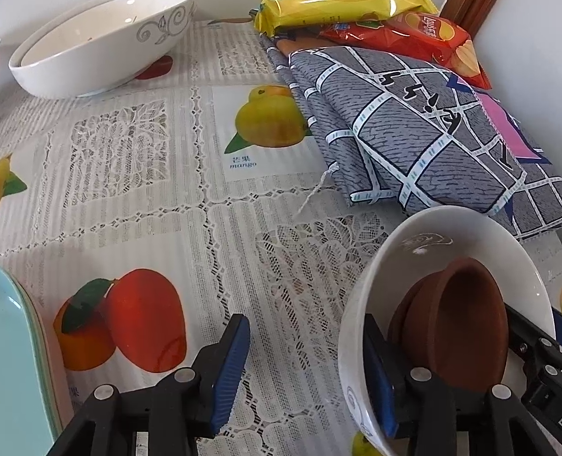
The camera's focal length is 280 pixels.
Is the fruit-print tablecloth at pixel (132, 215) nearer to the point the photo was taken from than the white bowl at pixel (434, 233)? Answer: No.
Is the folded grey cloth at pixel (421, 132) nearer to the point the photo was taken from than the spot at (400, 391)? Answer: No.
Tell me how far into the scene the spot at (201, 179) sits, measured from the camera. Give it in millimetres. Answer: 166 mm.
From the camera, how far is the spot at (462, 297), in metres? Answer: 0.108 m.
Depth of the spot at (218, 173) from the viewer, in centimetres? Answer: 17.0 cm.
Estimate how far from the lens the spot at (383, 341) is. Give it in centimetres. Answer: 8.5 cm.
